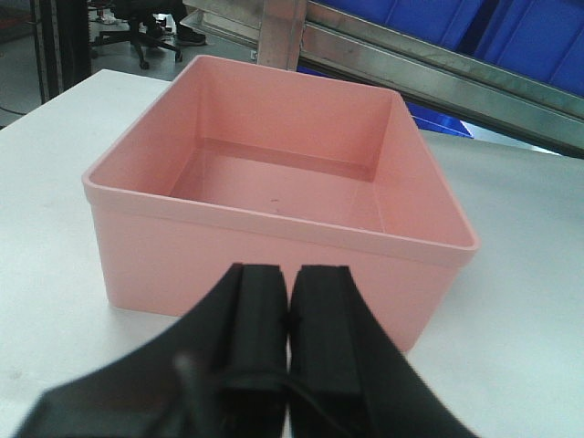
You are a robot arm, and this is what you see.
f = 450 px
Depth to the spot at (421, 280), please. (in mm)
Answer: The camera sees the spot at (421, 280) at a depth of 275 millimetres.
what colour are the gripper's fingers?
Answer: black
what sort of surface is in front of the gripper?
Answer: it's a plain, pale tabletop.
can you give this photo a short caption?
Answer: an empty open-topped bin sits in front of a robot gripper.
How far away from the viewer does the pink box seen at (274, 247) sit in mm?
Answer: Judging by eye, the pink box seen at (274, 247) is 266 millimetres from the camera.
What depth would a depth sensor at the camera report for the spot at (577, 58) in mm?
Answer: In camera coordinates, the spot at (577, 58) has a depth of 706 millimetres.
